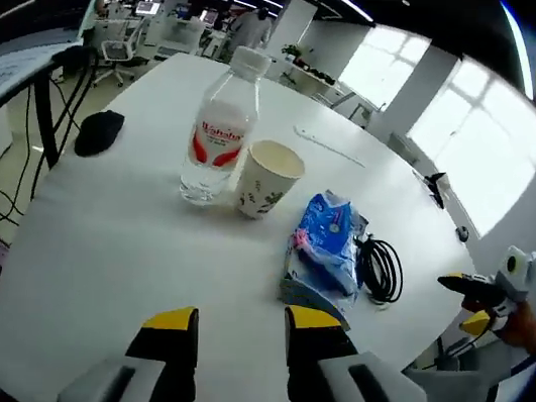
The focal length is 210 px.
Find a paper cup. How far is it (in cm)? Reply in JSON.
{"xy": [261, 190], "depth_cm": 22.8}
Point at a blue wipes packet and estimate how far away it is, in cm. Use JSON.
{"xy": [320, 281], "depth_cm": 22.1}
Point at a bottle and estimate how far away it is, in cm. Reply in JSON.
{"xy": [228, 114], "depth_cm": 16.4}
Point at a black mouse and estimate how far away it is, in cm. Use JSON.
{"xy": [100, 127], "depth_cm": 23.5}
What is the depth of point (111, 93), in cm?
167.8
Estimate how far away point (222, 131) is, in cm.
17.3
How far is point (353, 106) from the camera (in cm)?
305.2
